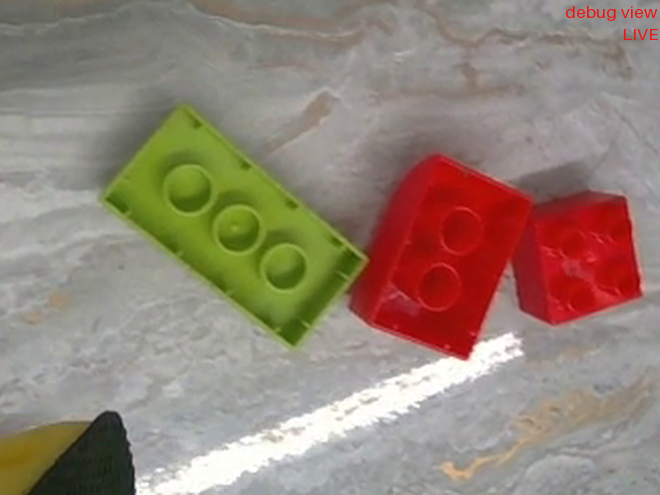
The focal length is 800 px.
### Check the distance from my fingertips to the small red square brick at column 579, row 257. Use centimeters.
14.6 cm.

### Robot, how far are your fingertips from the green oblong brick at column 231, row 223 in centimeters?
12.2 cm.

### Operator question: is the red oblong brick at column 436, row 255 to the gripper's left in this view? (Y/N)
N.

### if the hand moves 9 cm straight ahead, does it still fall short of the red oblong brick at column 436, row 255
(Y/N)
Y.

